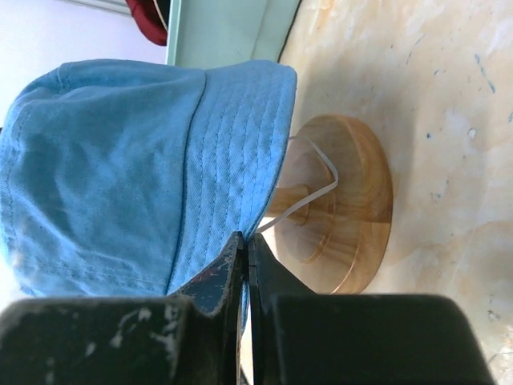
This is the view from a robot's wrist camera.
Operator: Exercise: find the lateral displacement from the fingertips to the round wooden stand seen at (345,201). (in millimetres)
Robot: right: 63 mm
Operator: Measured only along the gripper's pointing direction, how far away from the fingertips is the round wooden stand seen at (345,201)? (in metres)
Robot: 0.051 m
